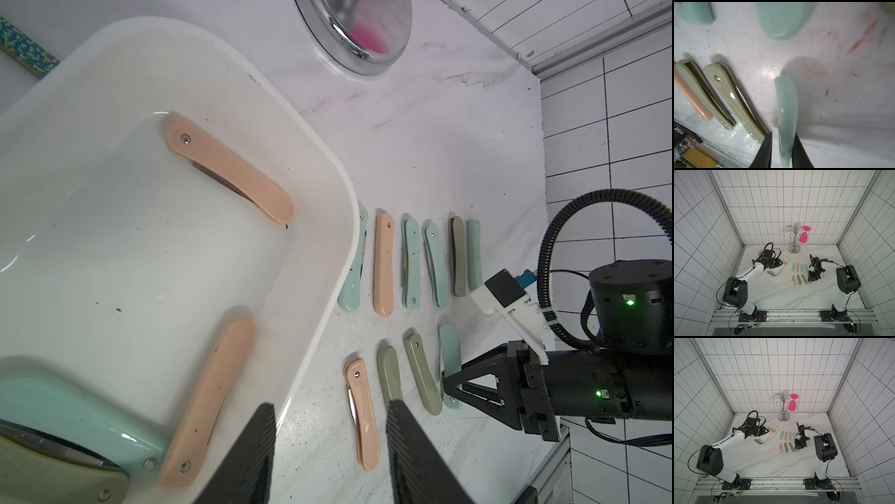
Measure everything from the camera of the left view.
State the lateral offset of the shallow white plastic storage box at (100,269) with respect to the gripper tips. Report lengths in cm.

My estimate is 12.5 cm to the left.

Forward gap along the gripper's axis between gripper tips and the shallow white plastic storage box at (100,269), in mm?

Roughly 77 mm.

